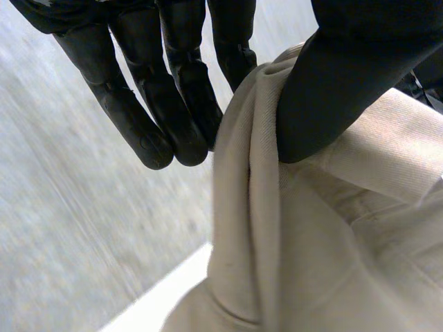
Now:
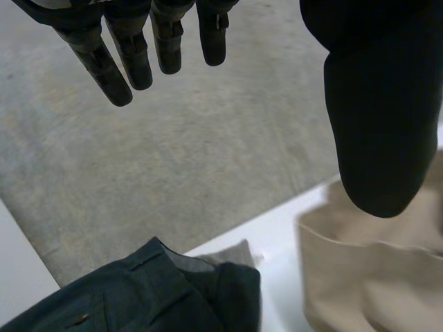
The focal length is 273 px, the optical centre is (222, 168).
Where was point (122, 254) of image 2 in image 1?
out of view
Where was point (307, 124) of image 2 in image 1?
[133, 230]
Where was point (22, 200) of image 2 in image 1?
out of view
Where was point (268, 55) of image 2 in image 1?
[79, 175]
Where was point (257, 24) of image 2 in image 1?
[62, 150]
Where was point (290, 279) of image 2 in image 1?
out of view
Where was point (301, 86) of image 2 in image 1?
[120, 197]
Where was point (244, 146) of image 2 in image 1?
[65, 269]
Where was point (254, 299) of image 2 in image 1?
out of view
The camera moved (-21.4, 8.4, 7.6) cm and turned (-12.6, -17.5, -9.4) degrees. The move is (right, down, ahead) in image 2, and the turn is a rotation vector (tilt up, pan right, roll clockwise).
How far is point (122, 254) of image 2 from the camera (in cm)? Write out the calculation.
Match in image 1: out of view, so can't triangulate
Depth ≈ 59.2 cm
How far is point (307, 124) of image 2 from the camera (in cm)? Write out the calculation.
Match in image 1: (133, 230)
Lens distortion: small
With the camera's turn undone = (133, 230) rotated by (12.6, 17.5, 9.4) degrees = (217, 160)
Disparity in x = 217 - 307 = -90 px
Pixels from centre = 217 - 222 = -5 px
Depth = (focal length · move right - pixels from centre · move ahead) / disparity = (273 · (-21.4) - (-5) · 7.6) / (-90) = (-5842.2 - (-38)) / (-90) = -5804.2 / (-90) = 64.5 cm
